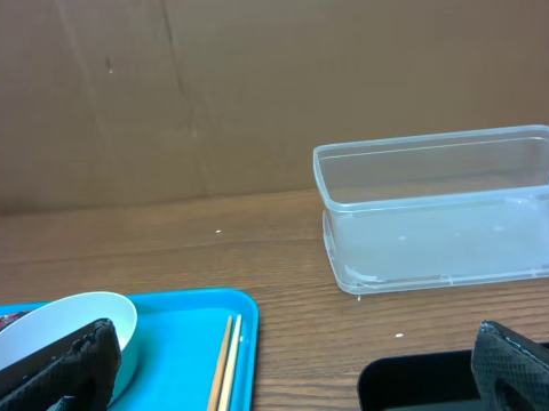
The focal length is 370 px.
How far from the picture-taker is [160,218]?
1.983ft

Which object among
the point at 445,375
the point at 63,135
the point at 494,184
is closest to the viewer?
the point at 445,375

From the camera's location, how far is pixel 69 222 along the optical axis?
64.0cm

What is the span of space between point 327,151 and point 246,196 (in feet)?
0.69

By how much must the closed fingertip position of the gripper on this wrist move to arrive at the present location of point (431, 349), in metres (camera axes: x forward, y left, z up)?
(0.212, -0.128, -0.088)

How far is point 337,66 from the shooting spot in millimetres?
548

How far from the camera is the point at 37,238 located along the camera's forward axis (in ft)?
1.97

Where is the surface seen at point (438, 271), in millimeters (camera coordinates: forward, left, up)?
(375, -170, -68)

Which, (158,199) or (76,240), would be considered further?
(158,199)

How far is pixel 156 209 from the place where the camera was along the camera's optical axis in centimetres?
64.0

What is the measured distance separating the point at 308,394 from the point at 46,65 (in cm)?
58.6

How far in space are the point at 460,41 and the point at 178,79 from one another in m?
0.42

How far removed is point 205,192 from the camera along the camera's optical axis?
25.74 inches

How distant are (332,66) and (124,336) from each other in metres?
0.45

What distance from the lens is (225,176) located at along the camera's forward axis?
63.9 cm

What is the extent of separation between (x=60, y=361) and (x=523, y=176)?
57.9 centimetres

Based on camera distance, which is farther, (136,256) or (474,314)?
(136,256)

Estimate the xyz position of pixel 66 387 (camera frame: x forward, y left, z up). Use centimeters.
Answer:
(7.7, 4.2, -3.7)

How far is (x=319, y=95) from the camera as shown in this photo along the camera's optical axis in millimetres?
568

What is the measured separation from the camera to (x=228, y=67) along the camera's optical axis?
1.830 ft

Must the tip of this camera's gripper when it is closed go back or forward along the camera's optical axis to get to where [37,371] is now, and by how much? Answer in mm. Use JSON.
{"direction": "back", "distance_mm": 25}

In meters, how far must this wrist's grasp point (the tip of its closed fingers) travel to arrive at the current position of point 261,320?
0.28

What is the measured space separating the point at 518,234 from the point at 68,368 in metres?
0.40

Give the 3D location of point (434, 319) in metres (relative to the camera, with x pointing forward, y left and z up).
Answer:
(0.336, -0.148, -0.106)

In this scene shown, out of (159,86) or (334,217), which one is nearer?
(334,217)

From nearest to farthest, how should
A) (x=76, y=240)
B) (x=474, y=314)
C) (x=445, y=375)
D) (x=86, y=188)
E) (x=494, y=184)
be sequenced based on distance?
1. (x=445, y=375)
2. (x=474, y=314)
3. (x=494, y=184)
4. (x=76, y=240)
5. (x=86, y=188)

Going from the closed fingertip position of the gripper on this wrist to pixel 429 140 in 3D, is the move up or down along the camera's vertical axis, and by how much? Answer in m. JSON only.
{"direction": "up", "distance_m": 0.119}
